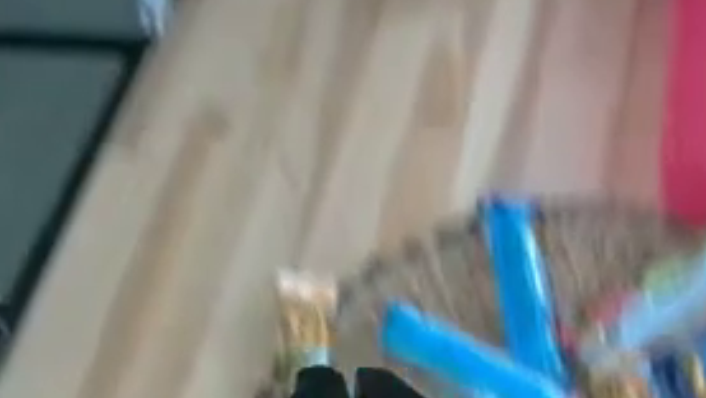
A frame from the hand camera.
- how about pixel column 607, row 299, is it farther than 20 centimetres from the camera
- Yes.
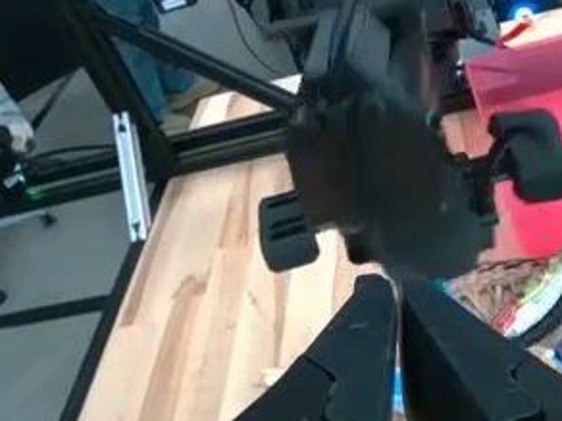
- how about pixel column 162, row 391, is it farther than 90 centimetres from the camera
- No.
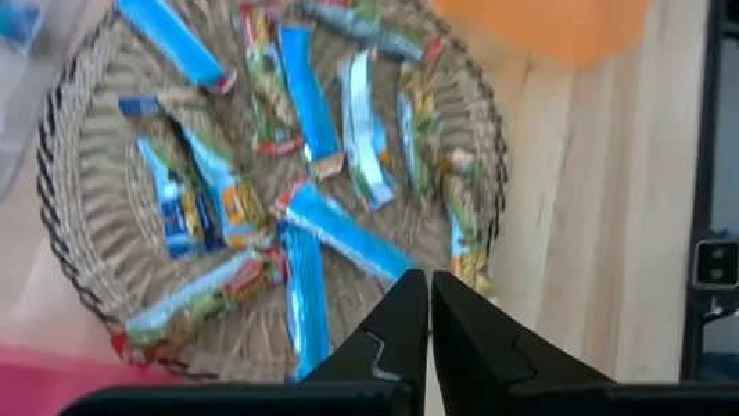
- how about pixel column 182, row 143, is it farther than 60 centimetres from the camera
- No.
